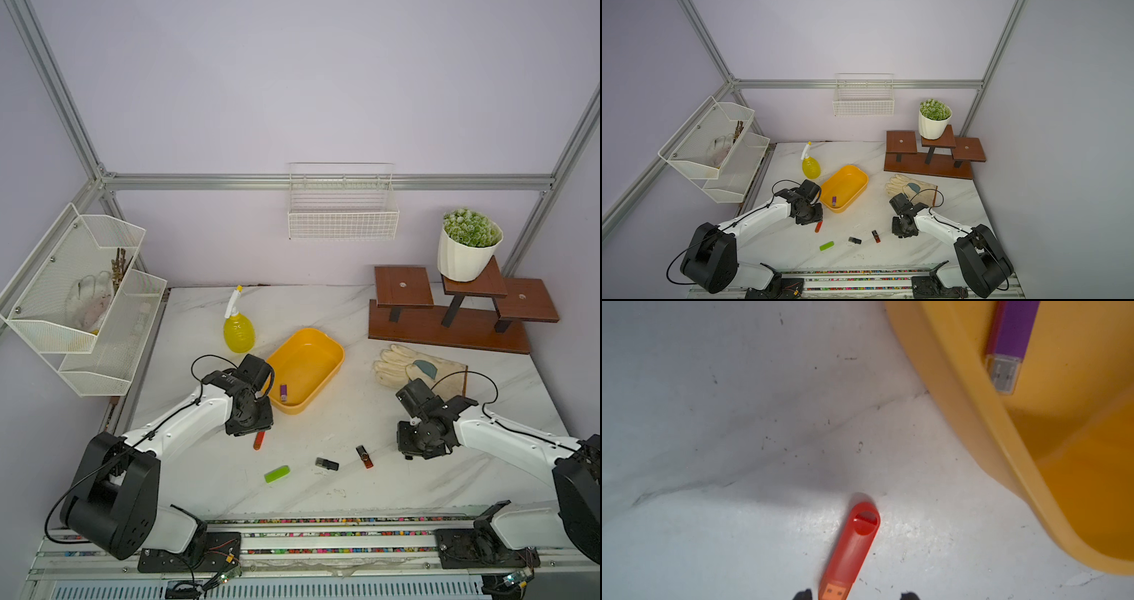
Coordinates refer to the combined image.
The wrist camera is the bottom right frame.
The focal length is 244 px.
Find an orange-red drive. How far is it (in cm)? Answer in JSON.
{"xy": [850, 551], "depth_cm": 13.3}
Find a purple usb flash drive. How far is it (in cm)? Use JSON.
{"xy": [1014, 318], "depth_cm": 10.6}
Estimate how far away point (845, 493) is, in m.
0.132
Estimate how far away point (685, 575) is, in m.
0.133
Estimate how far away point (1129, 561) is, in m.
0.078
